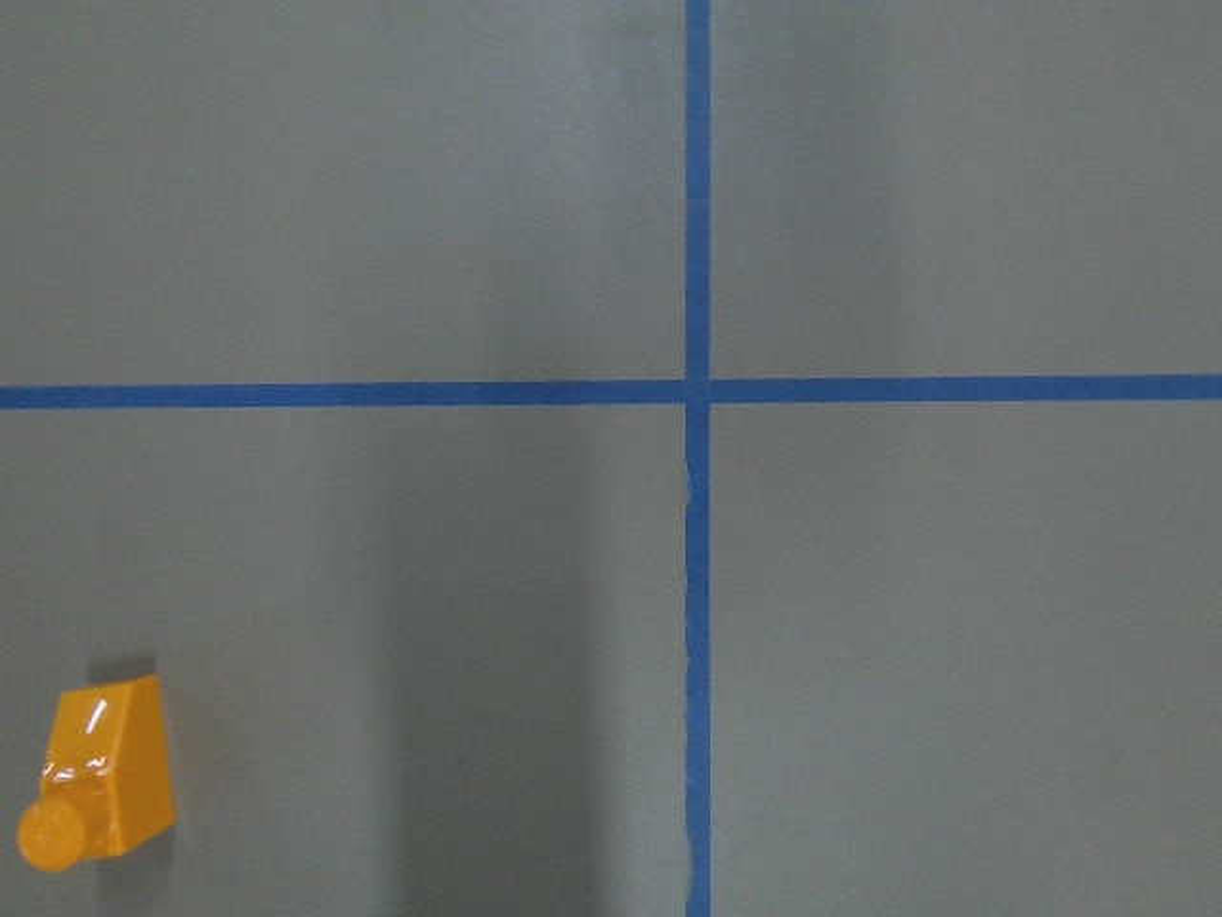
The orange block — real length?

Taking its longest dimension, the orange block measures about 6.6cm.

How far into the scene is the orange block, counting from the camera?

The orange block has a depth from the camera of 33.8cm.

